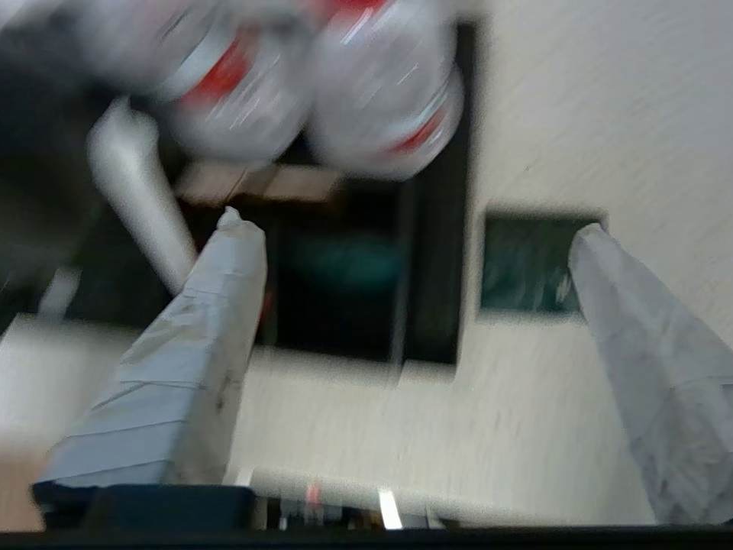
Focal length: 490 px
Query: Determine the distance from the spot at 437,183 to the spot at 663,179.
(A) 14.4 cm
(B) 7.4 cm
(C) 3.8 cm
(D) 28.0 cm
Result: (A) 14.4 cm
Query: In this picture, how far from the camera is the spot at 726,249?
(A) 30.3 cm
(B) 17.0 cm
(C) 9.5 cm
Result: (A) 30.3 cm
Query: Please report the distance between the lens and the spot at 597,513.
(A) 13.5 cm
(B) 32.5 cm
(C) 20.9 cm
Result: (B) 32.5 cm
